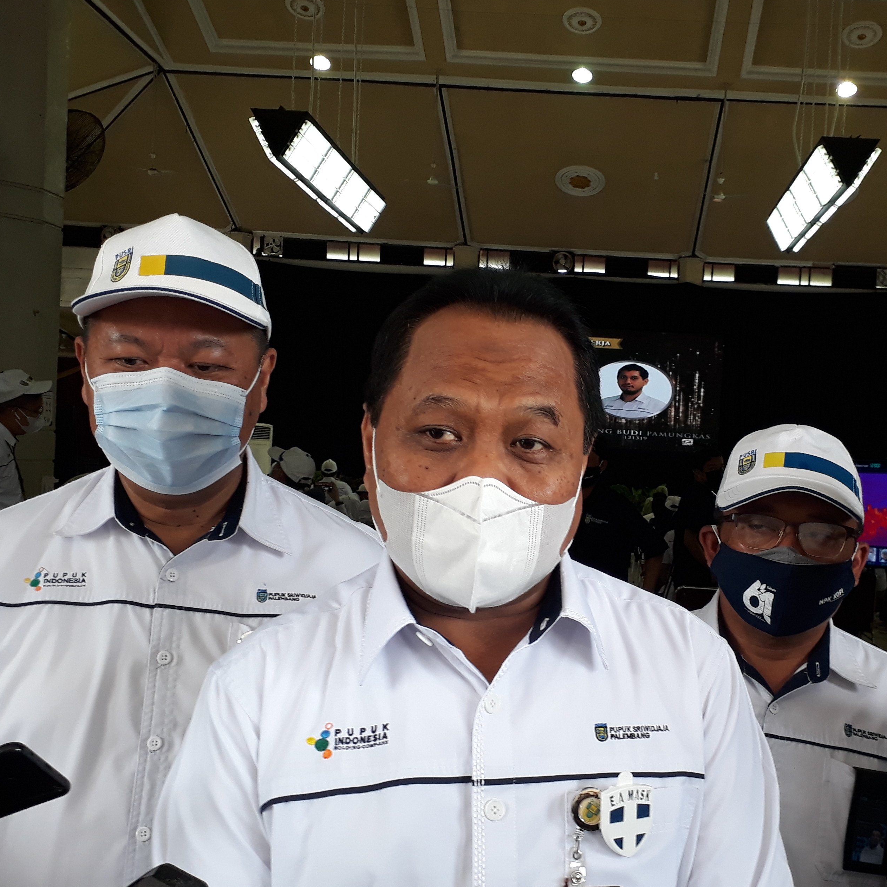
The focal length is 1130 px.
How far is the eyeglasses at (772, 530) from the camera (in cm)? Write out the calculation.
Opposite edges: (723, 520), (857, 535)
Physical size ≈ 15.7 cm
Size in the image = √((857 - 723)² + (535 - 520)²) = 135 px
Depth = focal length × physical size / size in the image = 1130 × 15.7 / 135 = 131.4 cm
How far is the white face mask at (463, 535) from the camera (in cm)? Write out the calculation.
Opposite edges: (377, 508), (568, 554)
Physical size ≈ 14.2 cm
Size in the image = √((568 - 377)² + (554 - 508)²) = 196 px
Depth = focal length × physical size / size in the image = 1130 × 14.2 / 196 = 81.9 cm
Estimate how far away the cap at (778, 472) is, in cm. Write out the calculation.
Opposite edges: (718, 491), (864, 507)
Physical size ≈ 17.1 cm
Size in the image = √((864 - 718)² + (507 - 491)²) = 147 px
Depth = focal length × physical size / size in the image = 1130 × 17.1 / 147 = 131.4 cm
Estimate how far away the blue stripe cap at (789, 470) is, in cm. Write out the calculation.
Opposite edges: (717, 491), (864, 507)
Physical size ≈ 17.1 cm
Size in the image = √((864 - 717)² + (507 - 491)²) = 148 px
Depth = focal length × physical size / size in the image = 1130 × 17.1 / 148 = 130.6 cm
